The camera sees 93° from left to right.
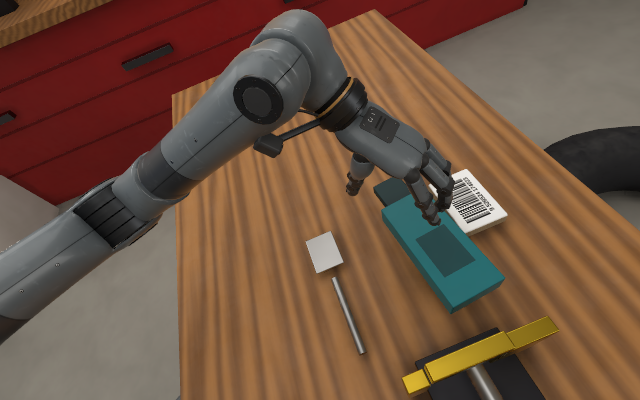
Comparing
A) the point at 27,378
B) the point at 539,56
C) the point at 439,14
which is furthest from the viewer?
the point at 439,14

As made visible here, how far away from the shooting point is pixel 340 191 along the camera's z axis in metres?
0.71

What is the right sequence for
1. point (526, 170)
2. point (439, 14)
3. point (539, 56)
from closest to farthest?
point (526, 170)
point (539, 56)
point (439, 14)

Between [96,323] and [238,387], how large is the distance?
5.216 ft

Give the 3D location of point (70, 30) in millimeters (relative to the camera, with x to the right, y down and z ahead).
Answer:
(-1299, -882, 1578)

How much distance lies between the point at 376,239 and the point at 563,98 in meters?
1.84

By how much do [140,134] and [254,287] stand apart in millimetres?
1968

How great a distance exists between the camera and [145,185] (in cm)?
38.2

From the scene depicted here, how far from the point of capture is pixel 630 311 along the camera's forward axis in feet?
1.50

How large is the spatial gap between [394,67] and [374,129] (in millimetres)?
707

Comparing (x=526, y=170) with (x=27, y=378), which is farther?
(x=27, y=378)

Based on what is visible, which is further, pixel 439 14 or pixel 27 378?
pixel 439 14

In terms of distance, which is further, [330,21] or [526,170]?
[330,21]

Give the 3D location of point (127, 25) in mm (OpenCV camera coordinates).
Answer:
(-1040, -943, 1638)

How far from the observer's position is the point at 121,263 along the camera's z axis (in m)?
1.85

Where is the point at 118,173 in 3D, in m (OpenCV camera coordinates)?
(-1.522, -0.200, 2.290)

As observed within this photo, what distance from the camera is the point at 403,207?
1.796 feet

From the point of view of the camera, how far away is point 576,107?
1.69 meters

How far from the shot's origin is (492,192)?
2.035 feet

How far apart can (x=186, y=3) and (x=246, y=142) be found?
5.928 ft

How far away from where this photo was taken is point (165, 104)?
2017 mm

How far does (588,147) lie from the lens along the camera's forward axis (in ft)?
4.04

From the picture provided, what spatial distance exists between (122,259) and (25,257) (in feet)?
5.77
